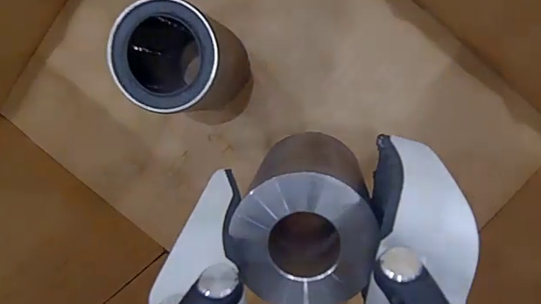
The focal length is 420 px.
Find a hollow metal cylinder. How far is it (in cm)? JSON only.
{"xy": [304, 234], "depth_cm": 10.2}
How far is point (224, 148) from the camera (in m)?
0.259
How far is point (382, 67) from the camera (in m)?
0.243
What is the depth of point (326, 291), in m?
0.098
